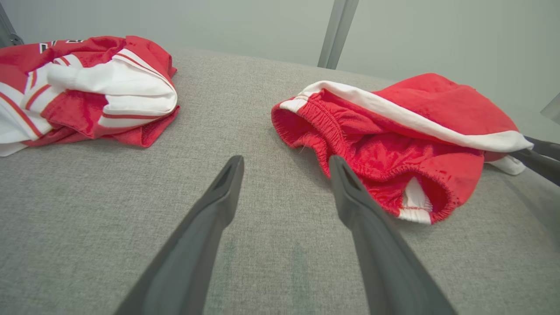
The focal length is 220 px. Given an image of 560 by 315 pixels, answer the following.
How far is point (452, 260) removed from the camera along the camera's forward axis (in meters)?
0.159

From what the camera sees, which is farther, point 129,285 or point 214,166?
point 214,166

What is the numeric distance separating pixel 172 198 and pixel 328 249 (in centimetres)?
12.1

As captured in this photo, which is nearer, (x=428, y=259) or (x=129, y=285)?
(x=129, y=285)

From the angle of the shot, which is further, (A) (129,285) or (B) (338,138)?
(B) (338,138)

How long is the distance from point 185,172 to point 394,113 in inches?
7.40

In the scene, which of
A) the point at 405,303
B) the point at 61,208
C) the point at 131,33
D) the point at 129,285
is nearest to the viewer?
the point at 405,303

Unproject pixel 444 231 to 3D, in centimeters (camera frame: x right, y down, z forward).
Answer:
(13.7, 6.8, 17.3)

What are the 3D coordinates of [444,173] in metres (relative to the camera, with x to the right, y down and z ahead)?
(0.134, 0.019, 0.170)

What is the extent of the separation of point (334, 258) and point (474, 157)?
0.170 meters

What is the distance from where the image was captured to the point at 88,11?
0.588 meters

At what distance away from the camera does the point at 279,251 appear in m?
0.146

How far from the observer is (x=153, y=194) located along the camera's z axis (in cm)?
15.9

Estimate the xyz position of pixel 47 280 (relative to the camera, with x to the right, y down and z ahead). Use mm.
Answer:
(-135, 76, 114)

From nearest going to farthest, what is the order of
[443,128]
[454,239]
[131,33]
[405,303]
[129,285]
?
[405,303], [129,285], [454,239], [443,128], [131,33]

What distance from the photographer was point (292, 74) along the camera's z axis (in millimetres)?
349

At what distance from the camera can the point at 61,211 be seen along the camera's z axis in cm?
13.9

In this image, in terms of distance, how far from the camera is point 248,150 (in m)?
0.202

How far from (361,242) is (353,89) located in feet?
0.486

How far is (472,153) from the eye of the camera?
0.200 metres

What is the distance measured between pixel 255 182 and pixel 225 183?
95mm

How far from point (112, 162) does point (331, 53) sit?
27.37 inches

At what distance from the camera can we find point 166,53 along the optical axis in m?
0.255
